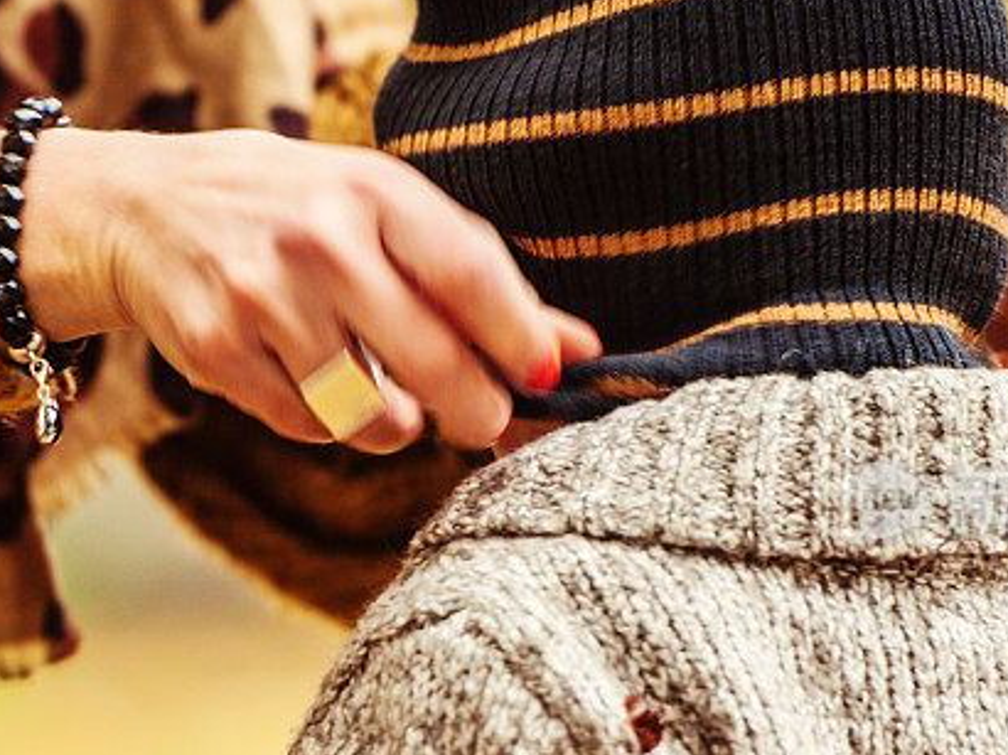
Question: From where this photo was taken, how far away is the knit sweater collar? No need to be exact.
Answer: approx. 83 centimetres

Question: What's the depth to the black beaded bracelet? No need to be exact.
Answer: approx. 90 centimetres

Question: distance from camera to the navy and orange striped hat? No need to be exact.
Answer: approx. 85 centimetres

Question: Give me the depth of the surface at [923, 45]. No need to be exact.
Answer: approx. 86 centimetres

